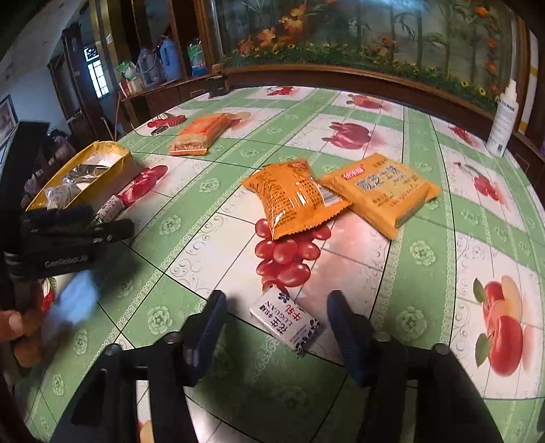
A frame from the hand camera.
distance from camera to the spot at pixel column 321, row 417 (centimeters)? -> 7.6 cm, roughly.
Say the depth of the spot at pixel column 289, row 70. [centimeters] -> Approximately 97.5 cm.
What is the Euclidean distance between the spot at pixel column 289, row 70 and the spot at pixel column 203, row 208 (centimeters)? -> Roughly 112.7 cm.
